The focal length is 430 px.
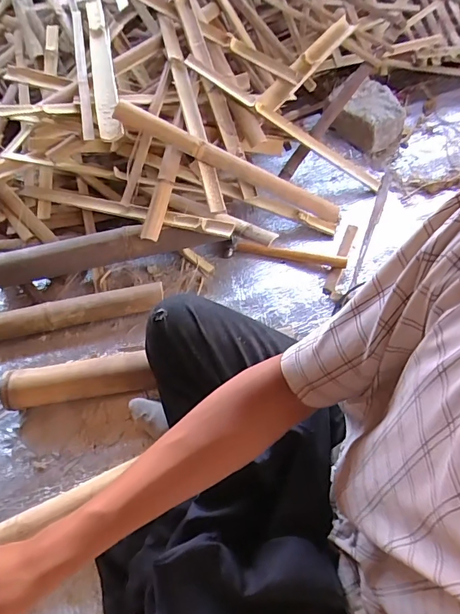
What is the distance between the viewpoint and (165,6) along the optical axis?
97.9cm

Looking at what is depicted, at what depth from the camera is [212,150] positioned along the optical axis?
892 millimetres

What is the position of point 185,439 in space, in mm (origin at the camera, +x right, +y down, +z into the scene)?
(-42, 126, 408)

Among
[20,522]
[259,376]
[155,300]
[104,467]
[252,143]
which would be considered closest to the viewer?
[259,376]

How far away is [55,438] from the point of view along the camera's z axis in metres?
0.762

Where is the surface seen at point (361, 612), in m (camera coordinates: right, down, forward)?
(0.141, 0.329, 0.464)

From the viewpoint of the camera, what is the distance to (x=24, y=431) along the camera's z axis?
765 millimetres

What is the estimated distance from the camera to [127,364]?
0.758 m

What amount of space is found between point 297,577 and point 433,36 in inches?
50.39

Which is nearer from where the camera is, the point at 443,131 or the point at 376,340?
the point at 376,340

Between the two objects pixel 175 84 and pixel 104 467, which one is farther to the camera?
pixel 175 84

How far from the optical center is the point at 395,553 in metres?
0.290

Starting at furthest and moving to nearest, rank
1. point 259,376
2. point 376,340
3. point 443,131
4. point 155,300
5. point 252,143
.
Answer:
point 443,131, point 252,143, point 155,300, point 259,376, point 376,340

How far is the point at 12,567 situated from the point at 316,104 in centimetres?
122.3

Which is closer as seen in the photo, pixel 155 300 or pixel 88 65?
pixel 155 300

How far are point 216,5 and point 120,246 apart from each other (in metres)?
0.635

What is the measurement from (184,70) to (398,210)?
0.572 metres

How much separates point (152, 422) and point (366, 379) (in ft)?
1.392

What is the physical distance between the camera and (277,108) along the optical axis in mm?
993

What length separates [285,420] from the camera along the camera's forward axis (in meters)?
0.438

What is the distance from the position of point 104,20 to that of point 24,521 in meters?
1.064

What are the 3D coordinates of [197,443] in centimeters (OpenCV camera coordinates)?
(-3.0, 12.9, 40.4)

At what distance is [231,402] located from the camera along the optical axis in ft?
1.387
